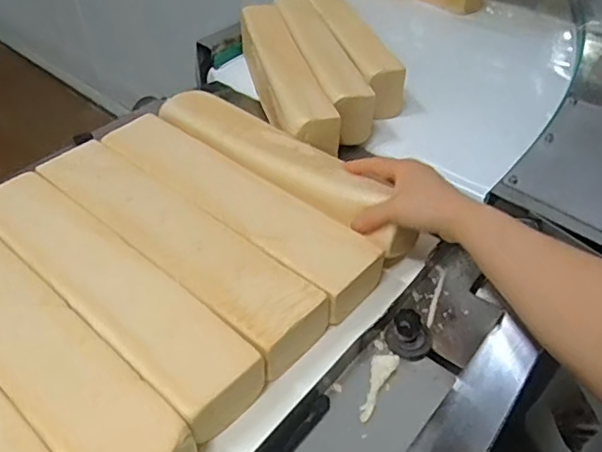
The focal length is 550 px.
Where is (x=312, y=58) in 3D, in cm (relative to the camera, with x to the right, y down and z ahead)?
(1.6, -22.4, 73.8)

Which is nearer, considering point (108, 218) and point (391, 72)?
point (108, 218)

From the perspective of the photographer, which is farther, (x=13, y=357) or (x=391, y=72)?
(x=391, y=72)

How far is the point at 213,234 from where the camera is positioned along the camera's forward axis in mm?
523

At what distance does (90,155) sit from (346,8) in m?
0.474

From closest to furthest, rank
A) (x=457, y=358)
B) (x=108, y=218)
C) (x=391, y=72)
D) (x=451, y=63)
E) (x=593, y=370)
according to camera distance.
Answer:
(x=593, y=370) < (x=457, y=358) < (x=108, y=218) < (x=391, y=72) < (x=451, y=63)

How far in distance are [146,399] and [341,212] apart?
0.822ft

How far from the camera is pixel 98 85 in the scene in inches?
84.55

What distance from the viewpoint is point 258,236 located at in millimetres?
525

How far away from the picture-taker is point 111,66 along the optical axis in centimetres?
202.8

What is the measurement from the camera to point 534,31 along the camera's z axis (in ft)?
3.172

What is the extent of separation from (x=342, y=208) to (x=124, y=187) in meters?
0.230

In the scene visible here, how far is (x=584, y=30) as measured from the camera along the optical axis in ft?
2.984

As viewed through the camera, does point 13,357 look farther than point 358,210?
No

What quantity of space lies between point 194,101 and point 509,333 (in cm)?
44.9

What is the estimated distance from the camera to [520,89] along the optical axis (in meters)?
1.031

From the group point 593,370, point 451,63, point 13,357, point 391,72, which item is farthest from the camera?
point 451,63

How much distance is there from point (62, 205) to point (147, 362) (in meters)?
0.219

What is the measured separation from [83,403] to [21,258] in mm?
173

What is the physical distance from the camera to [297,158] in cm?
59.6

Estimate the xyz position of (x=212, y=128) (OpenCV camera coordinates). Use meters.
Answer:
(-0.103, -0.114, 0.648)

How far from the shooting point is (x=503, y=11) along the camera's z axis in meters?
0.948

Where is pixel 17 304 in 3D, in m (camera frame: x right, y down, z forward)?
(-0.238, 0.066, 0.468)
